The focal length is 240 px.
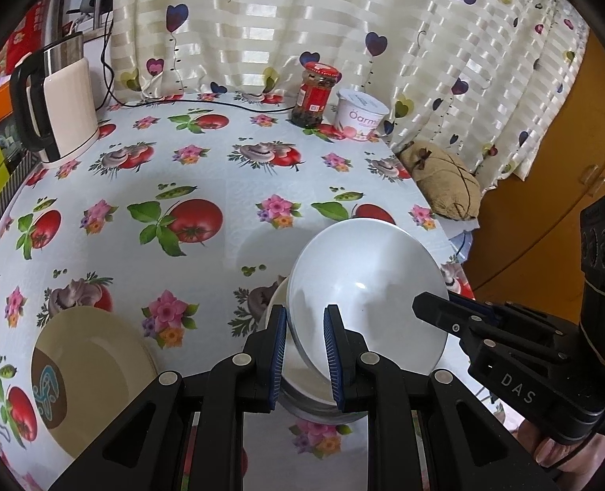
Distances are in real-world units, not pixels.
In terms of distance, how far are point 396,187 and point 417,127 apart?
0.354 meters

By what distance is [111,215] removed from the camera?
9.32 inches

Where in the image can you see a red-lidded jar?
(316, 95)

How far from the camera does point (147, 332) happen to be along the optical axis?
183mm

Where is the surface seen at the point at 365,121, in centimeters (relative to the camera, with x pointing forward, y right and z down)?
(43.4, 12.7, -25.1)

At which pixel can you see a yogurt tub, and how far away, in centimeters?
(361, 114), 42.2 centimeters

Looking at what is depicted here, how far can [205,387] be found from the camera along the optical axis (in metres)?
0.061

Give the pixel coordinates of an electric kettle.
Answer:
[55, 105]

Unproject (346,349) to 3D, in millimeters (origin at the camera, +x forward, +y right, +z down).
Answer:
(82, 16, 38)

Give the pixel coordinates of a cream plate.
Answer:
(95, 373)

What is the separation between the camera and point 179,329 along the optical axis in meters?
0.194

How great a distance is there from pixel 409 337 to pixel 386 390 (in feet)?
0.355

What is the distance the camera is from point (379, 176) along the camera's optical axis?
416mm

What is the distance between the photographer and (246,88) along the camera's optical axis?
478 mm

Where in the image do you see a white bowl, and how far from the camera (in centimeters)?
[367,290], 18.1 centimeters

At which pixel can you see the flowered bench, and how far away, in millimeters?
(209,176), 312 millimeters

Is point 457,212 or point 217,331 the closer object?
point 217,331

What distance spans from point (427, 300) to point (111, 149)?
0.488 meters

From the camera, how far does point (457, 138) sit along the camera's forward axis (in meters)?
0.703

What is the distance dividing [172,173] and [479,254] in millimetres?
1122

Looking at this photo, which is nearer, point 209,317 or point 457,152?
point 209,317

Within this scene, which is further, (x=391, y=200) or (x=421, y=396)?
(x=391, y=200)

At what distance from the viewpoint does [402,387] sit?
0.198ft
